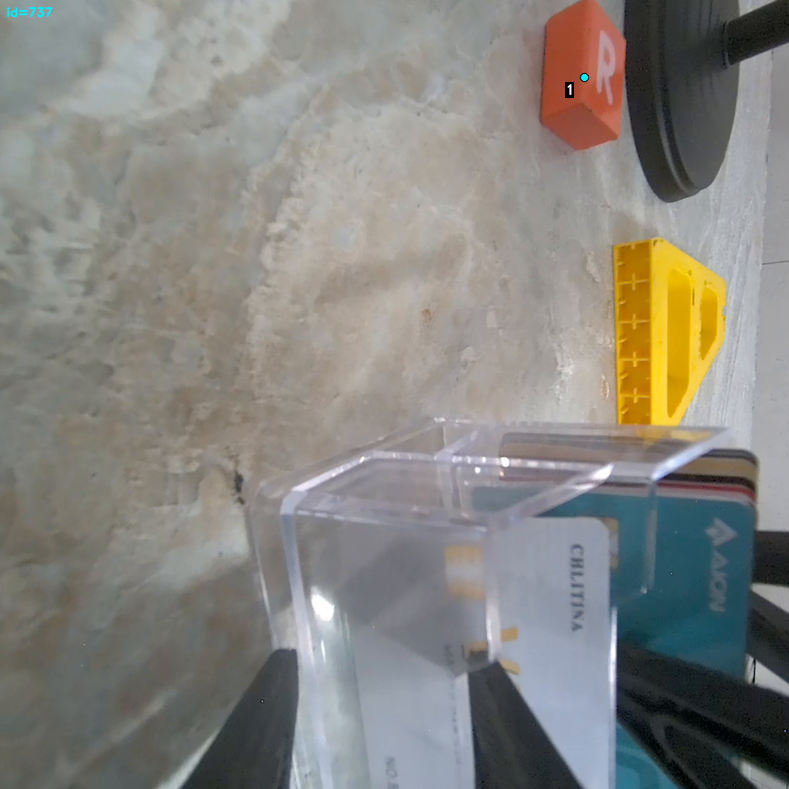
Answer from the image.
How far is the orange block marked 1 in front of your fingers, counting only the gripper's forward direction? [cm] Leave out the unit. 12.9
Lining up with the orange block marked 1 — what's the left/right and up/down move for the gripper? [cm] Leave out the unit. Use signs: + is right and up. [7.6, 11.5]
